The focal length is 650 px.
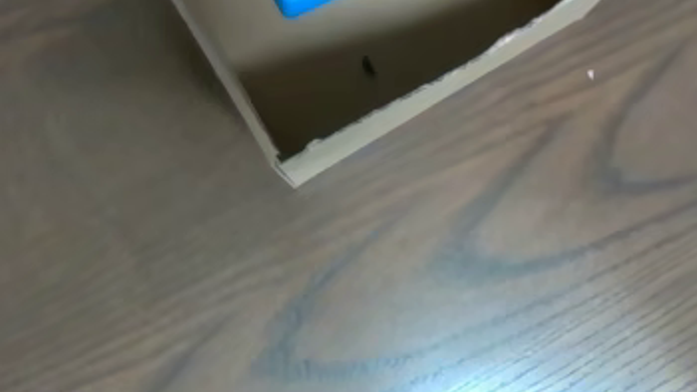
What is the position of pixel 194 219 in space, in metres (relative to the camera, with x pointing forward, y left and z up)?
(0.361, 0.084, -0.013)

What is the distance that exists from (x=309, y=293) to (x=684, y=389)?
0.709ft

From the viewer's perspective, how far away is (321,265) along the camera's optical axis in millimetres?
358

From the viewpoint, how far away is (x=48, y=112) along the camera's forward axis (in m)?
0.37

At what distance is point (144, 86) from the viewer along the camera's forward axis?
0.37 m

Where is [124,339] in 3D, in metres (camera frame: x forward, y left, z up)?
(0.356, 0.121, -0.078)

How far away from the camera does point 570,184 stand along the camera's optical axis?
0.36m

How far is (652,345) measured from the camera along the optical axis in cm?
35.1

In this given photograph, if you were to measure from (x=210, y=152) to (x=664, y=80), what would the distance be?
0.858 feet

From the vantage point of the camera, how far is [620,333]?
35.2 centimetres

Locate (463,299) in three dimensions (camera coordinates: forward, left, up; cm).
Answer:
(35.5, -6.4, -5.7)

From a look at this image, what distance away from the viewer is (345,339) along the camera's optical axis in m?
0.35

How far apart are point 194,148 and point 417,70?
0.433ft

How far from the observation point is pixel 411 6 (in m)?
0.37

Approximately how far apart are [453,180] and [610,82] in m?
0.11

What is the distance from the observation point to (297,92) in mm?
365

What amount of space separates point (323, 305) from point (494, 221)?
0.11 metres

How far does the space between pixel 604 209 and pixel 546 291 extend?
0.06m
